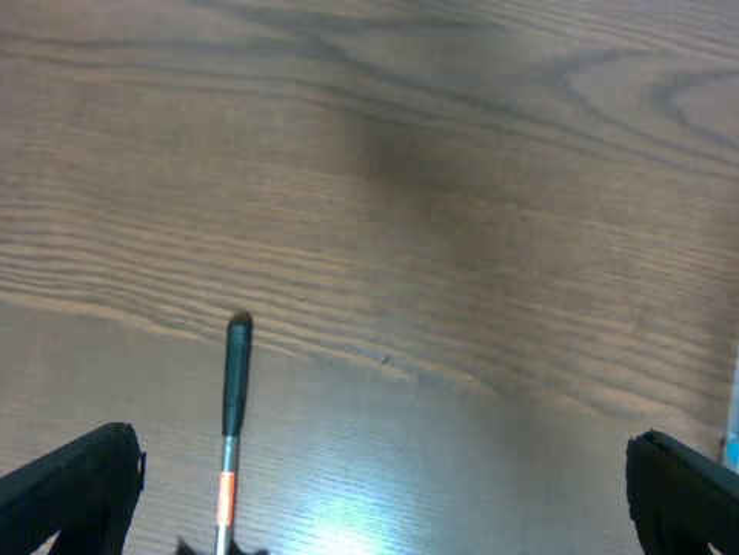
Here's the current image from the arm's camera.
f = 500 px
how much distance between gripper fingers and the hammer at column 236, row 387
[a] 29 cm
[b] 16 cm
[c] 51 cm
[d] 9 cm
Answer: [a] 29 cm
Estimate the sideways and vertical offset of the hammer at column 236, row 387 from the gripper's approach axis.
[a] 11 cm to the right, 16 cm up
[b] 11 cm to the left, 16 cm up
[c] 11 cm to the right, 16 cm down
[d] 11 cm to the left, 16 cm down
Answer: [d] 11 cm to the left, 16 cm down
